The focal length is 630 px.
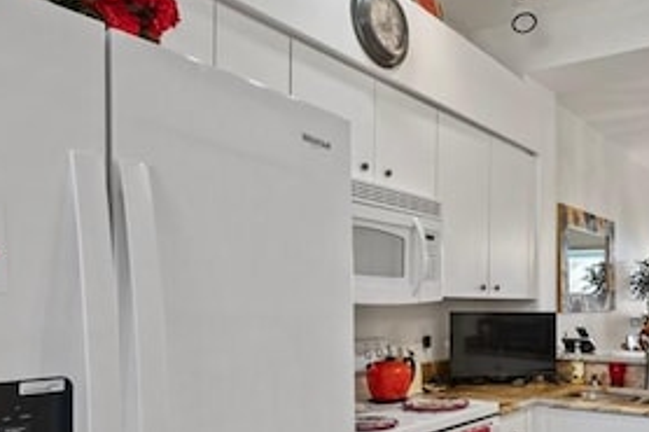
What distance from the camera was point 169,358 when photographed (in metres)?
1.03

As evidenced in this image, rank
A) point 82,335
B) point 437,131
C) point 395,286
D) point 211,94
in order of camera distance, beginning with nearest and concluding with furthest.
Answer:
1. point 82,335
2. point 211,94
3. point 395,286
4. point 437,131

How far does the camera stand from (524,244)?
10.2ft

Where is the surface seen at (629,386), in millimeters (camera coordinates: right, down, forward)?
(1502, 830, 2802)

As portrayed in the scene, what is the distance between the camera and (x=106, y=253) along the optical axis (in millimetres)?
956

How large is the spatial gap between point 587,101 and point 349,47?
6.44ft

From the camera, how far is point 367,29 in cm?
232

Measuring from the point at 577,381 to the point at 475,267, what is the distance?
0.89m

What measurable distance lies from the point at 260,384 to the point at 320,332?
0.18 meters

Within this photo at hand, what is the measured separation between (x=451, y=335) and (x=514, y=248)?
54 centimetres

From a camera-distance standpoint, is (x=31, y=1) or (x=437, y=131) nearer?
(x=31, y=1)

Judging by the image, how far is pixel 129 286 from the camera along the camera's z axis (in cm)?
98

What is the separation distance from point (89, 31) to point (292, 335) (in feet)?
1.85

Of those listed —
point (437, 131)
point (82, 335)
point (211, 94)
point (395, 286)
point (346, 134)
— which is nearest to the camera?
point (82, 335)

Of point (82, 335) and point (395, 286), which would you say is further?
point (395, 286)

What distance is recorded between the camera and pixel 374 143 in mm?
2368

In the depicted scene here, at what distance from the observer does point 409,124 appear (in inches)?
100

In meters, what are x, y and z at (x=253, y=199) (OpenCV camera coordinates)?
(-0.11, -0.02, 1.20)

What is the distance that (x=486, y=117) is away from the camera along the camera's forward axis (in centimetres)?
288

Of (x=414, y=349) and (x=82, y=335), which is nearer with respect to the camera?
(x=82, y=335)

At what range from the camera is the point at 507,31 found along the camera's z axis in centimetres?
317

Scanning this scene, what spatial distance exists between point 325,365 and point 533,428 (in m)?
1.58

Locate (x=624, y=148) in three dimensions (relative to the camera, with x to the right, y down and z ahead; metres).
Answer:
(2.29, -0.55, 4.58)
